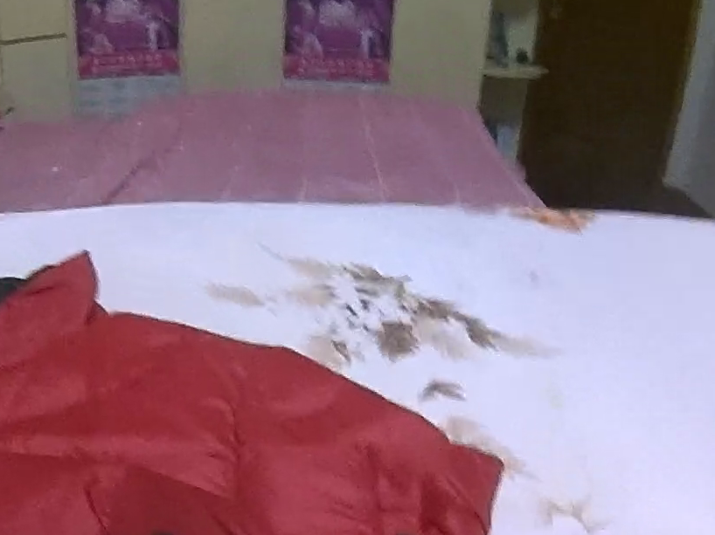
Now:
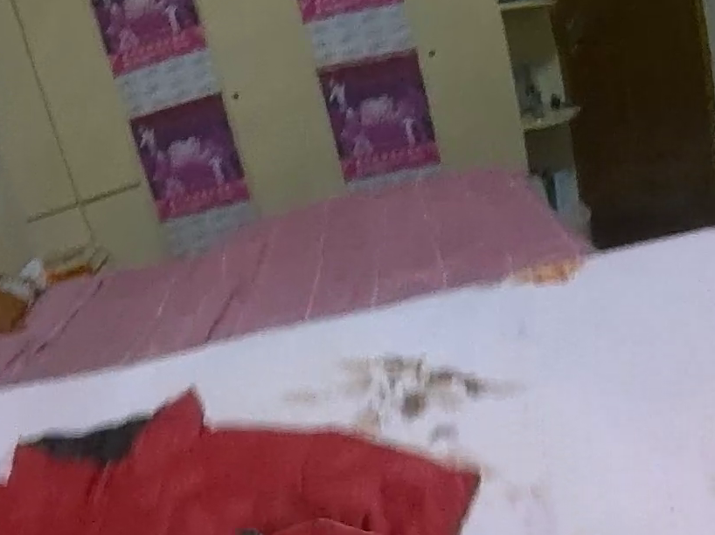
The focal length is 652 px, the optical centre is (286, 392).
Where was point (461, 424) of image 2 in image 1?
[466, 381]
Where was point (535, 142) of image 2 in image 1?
[489, 90]
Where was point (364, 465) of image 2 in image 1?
[333, 416]
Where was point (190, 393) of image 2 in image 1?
[79, 259]
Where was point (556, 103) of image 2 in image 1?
[522, 58]
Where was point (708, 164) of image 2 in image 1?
[656, 161]
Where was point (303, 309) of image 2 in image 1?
[218, 195]
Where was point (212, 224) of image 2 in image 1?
[132, 92]
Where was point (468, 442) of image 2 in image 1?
[477, 409]
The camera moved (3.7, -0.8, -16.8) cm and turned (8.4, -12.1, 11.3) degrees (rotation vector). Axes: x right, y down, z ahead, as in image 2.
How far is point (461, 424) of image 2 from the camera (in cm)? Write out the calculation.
Match in image 1: (466, 381)
Lens distortion: small
Without the rotation = (466, 381) rotated by (-8.4, 12.1, -11.3) degrees = (630, 427)
Disparity in x = 630 - 461 = 169 px
Pixels from centre = 630 - 286 = 344 px
Depth = (focal length * move right - pixels from centre * move ahead) / disparity = (652 * 3.7 - 344 * (-16.8)) / 169 = (2412.4 - (-5779.2)) / 169 = 8191.6 / 169 = 48.5 cm
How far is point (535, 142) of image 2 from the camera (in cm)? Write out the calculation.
Match in image 1: (489, 90)
Lens distortion: too large to triangulate
Depth by eye: about 258.8 cm
